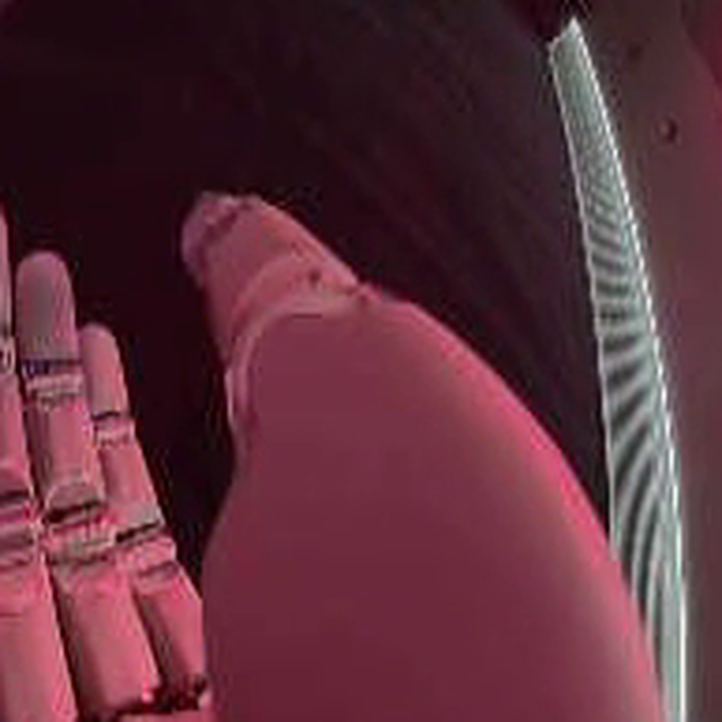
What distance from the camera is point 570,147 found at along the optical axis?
2233 millimetres

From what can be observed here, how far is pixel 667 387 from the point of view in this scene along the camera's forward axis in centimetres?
150.1

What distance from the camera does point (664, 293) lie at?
1641mm

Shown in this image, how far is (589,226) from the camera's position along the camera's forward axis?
1971 mm

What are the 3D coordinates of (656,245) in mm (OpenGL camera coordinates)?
(1105, 350, -1737)

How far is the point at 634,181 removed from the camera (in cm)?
191.6

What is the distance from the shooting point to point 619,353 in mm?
1655

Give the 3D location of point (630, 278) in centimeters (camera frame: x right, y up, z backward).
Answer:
(99.4, 24.8, -175.2)

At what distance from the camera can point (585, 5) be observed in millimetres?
2603

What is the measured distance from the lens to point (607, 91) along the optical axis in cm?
222.5

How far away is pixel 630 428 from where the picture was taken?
59.82 inches

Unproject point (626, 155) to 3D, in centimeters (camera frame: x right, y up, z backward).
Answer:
(115.2, 70.0, -199.8)
